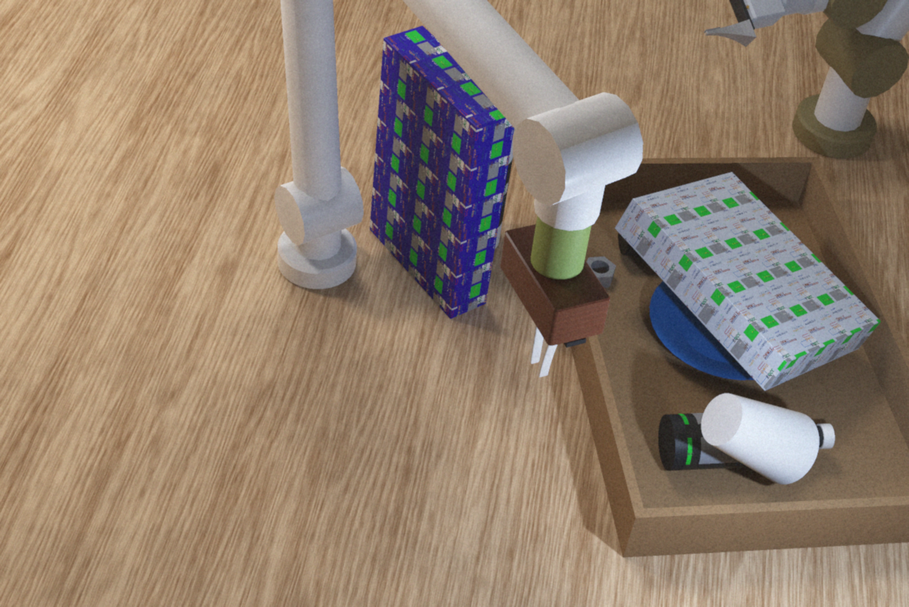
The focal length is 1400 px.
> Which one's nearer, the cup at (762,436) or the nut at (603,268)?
cup
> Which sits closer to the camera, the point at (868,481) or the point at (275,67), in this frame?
point at (868,481)
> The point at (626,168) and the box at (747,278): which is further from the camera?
box at (747,278)
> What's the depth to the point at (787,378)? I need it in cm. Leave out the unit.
167
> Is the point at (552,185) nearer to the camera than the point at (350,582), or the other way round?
point at (552,185)
